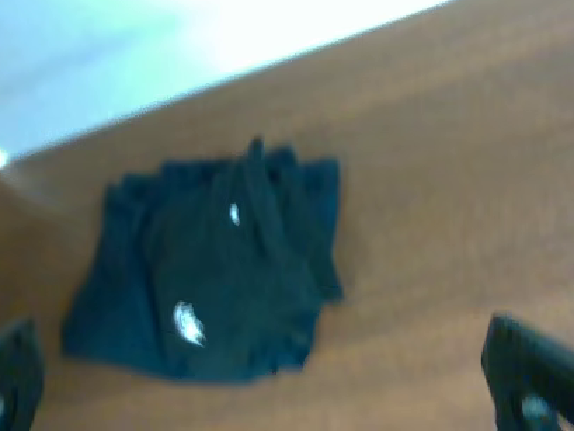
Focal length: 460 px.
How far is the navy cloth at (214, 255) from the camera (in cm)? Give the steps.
Physical size: about 22.5 cm
Edges: (186, 380), (237, 159)
Apparent size = sqrt((237 - 186)^2 + (380 - 159)^2) = 227 px
Distance = focal length * physical size / apparent size = 460 * 22.5 / 227 = 45.6 cm
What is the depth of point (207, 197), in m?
0.468
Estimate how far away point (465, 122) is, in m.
0.522
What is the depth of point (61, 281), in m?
0.598
